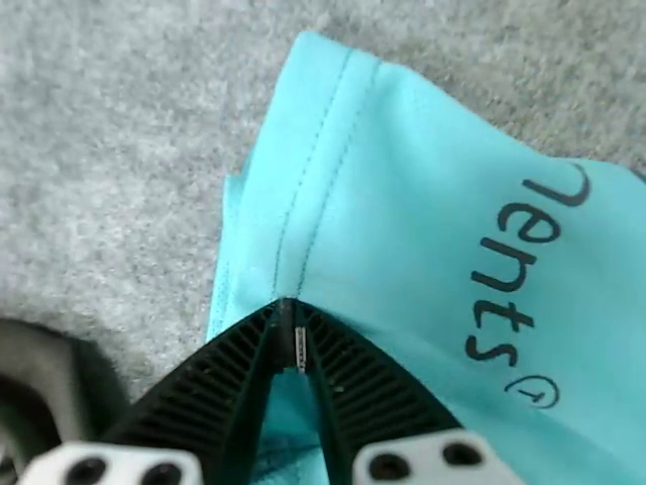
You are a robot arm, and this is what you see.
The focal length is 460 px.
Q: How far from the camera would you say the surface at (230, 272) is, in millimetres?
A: 119 millimetres
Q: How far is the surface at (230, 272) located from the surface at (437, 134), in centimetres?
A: 6.2 centimetres
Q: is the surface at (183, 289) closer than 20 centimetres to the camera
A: yes
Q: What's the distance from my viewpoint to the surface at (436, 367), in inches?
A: 4.8 inches
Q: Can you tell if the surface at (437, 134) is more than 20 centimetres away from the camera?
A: no
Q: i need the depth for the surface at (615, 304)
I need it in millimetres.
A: 116 millimetres
